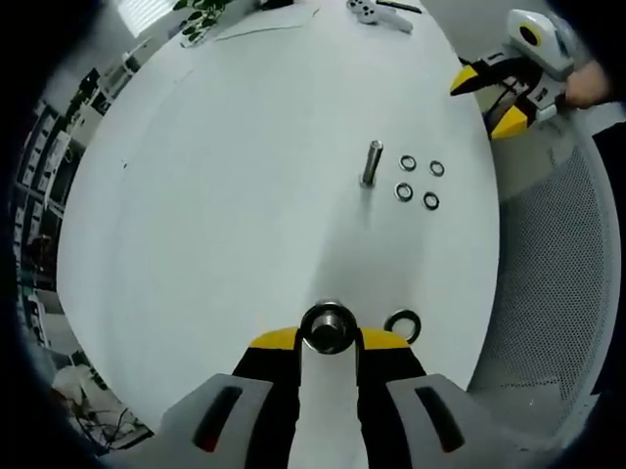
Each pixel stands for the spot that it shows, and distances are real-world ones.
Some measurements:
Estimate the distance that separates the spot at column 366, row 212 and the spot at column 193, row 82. ~42.1 centimeters
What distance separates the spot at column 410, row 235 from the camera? It's roughly 18.3 centimeters from the lens.
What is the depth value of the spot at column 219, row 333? Somewhere near 17.4 centimeters.
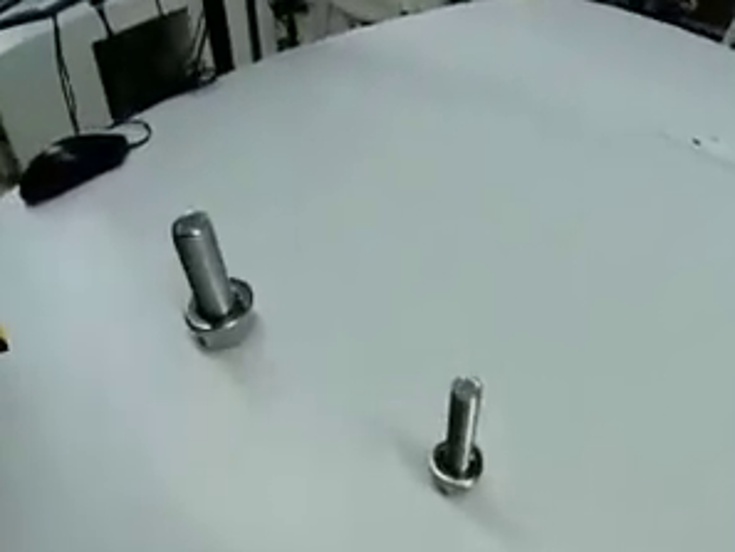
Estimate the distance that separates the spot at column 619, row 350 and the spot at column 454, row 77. ~38.1 centimeters
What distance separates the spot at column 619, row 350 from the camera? It's roughly 23.7 centimeters from the lens.
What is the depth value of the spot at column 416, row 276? Somewhere near 28.8 centimeters.
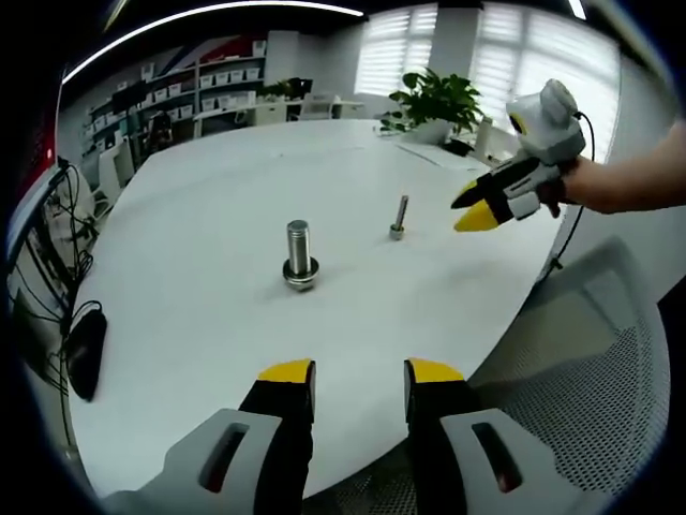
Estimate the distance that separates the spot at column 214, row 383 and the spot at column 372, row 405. ~12.7 centimeters
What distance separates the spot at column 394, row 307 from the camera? It's roughly 22.0 centimeters from the lens.
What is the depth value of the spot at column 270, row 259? Somewhere near 24.9 centimeters.
